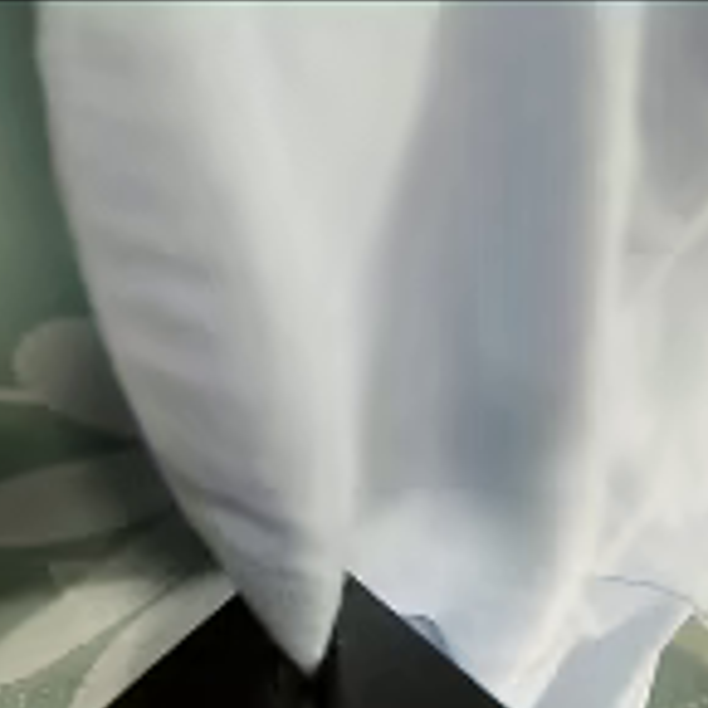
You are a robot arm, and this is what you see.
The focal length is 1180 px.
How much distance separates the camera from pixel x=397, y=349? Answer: The distance between the lens and pixel x=397, y=349 is 16.3 centimeters.
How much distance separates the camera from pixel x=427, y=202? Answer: The distance between the lens and pixel x=427, y=202 is 15.1 centimeters.
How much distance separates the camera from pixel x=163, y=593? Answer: The distance between the lens and pixel x=163, y=593 is 16.7 centimeters.
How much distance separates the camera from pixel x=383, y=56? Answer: The distance between the lens and pixel x=383, y=56 is 13.3 centimeters.
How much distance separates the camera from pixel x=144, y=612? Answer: The distance between the lens and pixel x=144, y=612 is 16.6 centimeters.
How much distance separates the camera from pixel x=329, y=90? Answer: The distance between the lens and pixel x=329, y=90 is 13.1 centimeters.
